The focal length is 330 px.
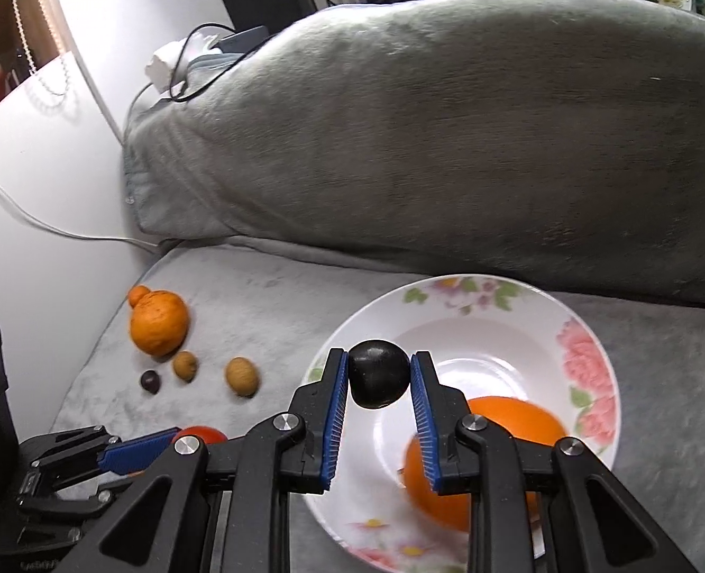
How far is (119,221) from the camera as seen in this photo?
0.40 metres

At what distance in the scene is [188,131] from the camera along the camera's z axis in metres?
0.26

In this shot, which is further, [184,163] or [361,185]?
[184,163]

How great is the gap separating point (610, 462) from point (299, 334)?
232 mm

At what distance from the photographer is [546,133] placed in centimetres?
13.1

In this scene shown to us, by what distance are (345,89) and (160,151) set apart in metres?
0.30

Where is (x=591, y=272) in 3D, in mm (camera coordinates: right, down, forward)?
(163, -8, 179)

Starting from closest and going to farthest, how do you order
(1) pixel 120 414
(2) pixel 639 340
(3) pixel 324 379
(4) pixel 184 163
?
(3) pixel 324 379, (2) pixel 639 340, (1) pixel 120 414, (4) pixel 184 163

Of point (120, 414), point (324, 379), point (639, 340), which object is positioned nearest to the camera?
point (324, 379)

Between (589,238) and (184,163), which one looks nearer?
(589,238)

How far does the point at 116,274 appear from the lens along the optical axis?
413 millimetres

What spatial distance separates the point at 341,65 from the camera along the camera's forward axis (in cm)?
15.5

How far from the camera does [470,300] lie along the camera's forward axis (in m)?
0.20

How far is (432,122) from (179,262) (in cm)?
40.1

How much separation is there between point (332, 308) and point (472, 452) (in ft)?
0.67

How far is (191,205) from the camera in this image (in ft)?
1.27

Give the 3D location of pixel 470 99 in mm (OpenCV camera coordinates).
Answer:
(59, -95, 138)

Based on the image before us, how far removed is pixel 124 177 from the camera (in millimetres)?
395

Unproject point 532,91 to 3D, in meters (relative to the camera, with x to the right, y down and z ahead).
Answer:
(0.086, -0.095, 0.119)

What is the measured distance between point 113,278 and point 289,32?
436mm

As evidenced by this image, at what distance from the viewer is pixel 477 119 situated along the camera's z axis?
0.14 meters

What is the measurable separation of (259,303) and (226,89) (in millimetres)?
194

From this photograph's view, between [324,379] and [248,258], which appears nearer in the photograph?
[324,379]
